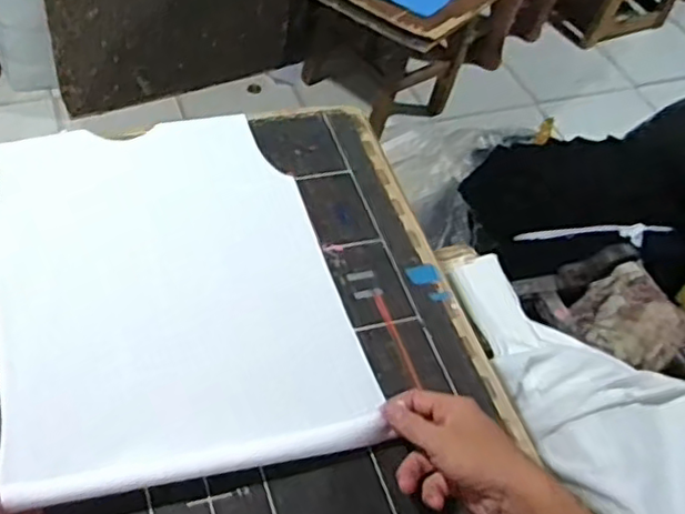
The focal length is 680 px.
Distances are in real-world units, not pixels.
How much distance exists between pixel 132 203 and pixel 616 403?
596 millimetres

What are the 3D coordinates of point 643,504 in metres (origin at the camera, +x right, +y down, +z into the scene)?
(0.308, 0.263, 0.773)

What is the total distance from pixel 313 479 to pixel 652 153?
1.339m

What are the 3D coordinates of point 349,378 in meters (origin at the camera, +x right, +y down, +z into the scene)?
(0.003, 0.115, 0.648)

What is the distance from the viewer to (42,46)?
1930mm

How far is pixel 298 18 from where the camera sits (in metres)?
2.425

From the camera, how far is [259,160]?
780mm

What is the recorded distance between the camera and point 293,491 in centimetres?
57.1

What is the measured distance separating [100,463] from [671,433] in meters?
0.642

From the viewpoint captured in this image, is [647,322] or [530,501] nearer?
[530,501]

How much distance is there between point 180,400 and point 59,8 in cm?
168.5

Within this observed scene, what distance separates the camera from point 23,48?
6.474 feet

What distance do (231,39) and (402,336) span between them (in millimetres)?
1891

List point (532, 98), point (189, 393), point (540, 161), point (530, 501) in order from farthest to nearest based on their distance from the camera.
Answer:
1. point (532, 98)
2. point (540, 161)
3. point (189, 393)
4. point (530, 501)

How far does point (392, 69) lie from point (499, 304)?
152.0 cm

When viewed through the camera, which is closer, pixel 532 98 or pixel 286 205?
pixel 286 205

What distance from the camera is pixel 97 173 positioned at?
71.1 centimetres

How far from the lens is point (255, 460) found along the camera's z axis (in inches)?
22.71

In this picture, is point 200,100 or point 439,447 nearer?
point 439,447

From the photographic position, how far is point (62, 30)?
1929 millimetres

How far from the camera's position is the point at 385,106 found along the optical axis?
2308mm

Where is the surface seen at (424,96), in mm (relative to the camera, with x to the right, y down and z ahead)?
(260, -547, 2467)

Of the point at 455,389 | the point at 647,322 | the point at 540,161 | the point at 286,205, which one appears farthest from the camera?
the point at 540,161
